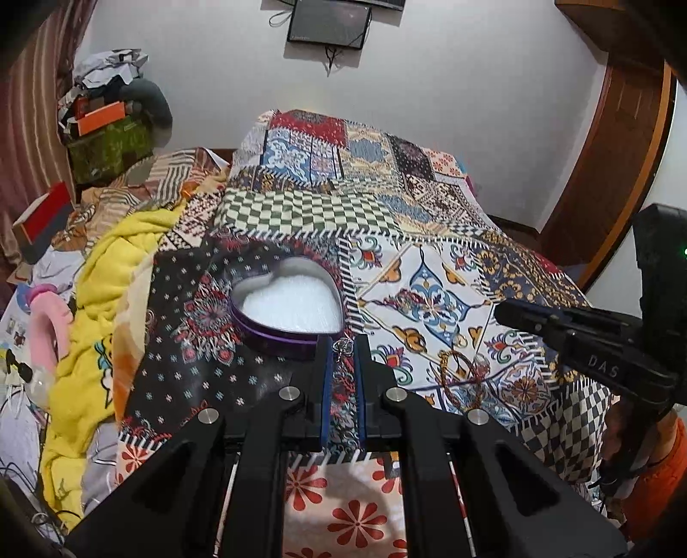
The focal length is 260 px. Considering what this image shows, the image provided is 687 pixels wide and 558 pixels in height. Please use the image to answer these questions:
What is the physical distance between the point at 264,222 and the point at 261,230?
1.5 cm

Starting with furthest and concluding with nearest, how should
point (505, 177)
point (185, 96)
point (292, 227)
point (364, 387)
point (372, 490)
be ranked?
1. point (505, 177)
2. point (185, 96)
3. point (292, 227)
4. point (372, 490)
5. point (364, 387)

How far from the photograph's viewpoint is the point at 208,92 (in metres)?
1.095

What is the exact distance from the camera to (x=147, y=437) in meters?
0.142

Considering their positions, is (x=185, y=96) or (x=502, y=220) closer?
(x=185, y=96)

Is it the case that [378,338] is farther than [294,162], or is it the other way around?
[294,162]

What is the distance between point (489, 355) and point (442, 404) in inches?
3.88

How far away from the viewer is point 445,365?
23.5cm

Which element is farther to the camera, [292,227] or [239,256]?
[292,227]

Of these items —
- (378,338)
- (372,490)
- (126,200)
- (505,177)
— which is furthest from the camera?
(505,177)

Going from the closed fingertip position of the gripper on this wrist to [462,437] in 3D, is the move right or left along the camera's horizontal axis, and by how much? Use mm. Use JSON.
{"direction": "right", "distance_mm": 36}

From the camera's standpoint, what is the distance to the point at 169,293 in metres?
0.249

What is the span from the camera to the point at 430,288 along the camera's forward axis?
1.032 feet

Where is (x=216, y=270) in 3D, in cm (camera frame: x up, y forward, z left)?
(0.6, 25.8, 13.6)

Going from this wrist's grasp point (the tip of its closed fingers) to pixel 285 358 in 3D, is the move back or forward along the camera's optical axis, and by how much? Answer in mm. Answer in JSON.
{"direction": "forward", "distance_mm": 77}

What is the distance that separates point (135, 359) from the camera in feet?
0.695

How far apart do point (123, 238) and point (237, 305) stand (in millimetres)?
314

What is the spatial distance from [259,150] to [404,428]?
66.0cm

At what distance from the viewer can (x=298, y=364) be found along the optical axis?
206 millimetres

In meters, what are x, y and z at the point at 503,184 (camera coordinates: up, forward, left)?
(0.708, 1.678, -1.228)

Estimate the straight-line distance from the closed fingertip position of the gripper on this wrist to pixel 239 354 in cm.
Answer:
11.8

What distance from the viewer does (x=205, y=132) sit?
1.278 metres

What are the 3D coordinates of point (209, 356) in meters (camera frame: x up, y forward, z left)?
(-0.069, 0.199, 0.116)

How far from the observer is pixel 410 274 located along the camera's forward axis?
31.4 cm

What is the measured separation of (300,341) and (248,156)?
1.820 feet

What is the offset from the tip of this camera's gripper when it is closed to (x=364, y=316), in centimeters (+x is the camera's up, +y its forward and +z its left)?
(-0.5, 13.1, -2.0)

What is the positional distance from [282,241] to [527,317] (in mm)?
276
